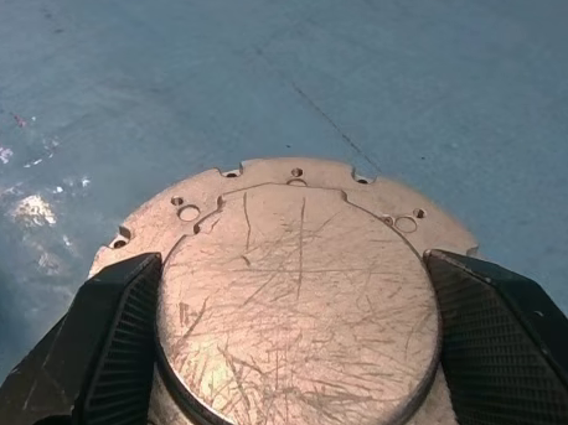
Between the spot at (x=20, y=240) and the spot at (x=86, y=312), which is at greater depth? -> the spot at (x=20, y=240)
I need to know if the spot at (x=429, y=398) is closer than 0.15 metres to the camera. Yes or no? -> yes
So how far away from us is the spot at (x=427, y=207) in this picture (meters)? -> 0.120 metres
I'd like the distance from the camera to the spot at (x=414, y=368). Give it in meters. -> 0.087 metres
Compute the norm of the vector from the spot at (x=20, y=240) to the spot at (x=61, y=27). Give it in meters. -> 0.142 metres
From where this photo was taken, how far away is the spot at (x=3, y=70) (meters)? -> 0.224 metres
